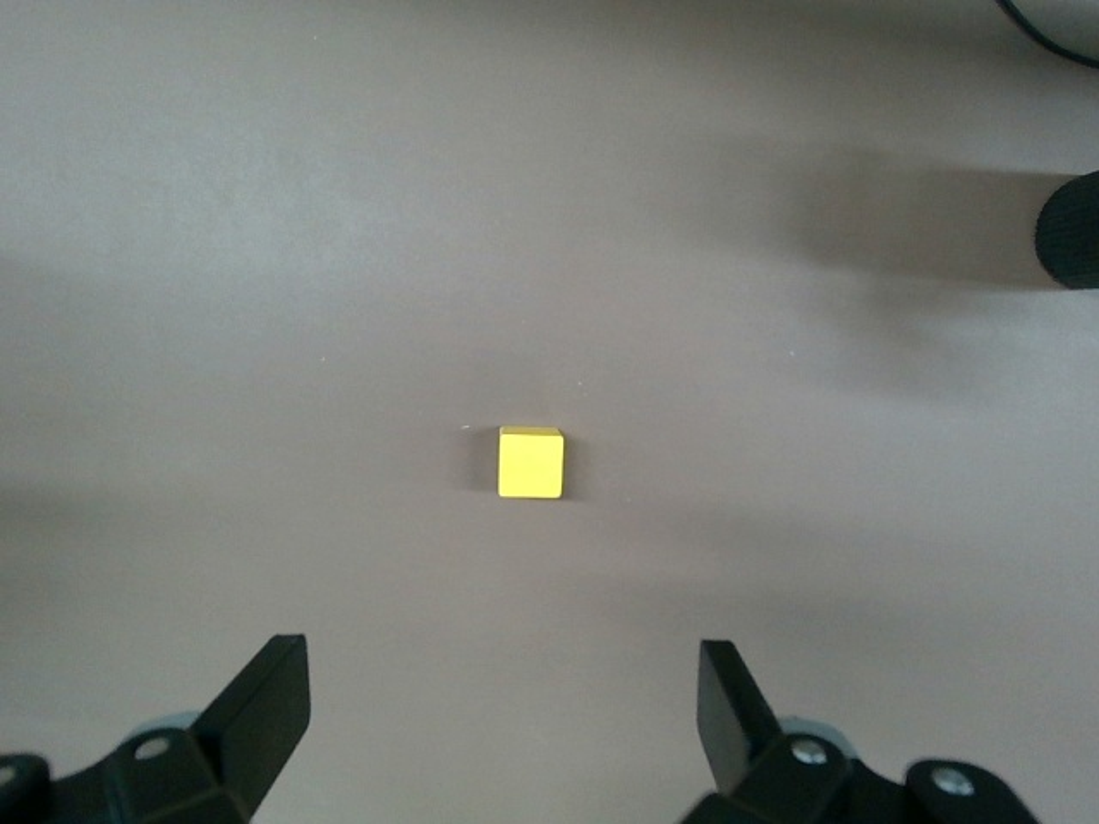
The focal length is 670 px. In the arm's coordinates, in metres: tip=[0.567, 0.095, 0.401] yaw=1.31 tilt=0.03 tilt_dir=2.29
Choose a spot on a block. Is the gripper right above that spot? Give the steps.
Block: at (529, 466)
Going straight down, the gripper lands at: (526, 451)
Gap right in the image ≈ 0.002 m
Gap up in the image ≈ -0.011 m
Image right, in the arm's axes = (cos(yaw), sin(yaw)) = (cos(1.31), sin(1.31)) = (0.258, 0.966)
Image up, in the arm's axes = (-sin(yaw), cos(yaw)) = (-0.966, 0.258)
Move = gap right * image right + gap up * image up = 0.002 * (0.258, 0.966) + (-0.011) * (-0.966, 0.258) = (0.011, -0.001) m
Goal = tip + move = (0.567, 0.095) + (0.011, -0.001) = (0.578, 0.094) m
Length of the move = sqrt(0.011^2 + (-0.001)^2) = 0.011 m
Lined up (within 0.02 m)? 0.011 < 0.02, so yes
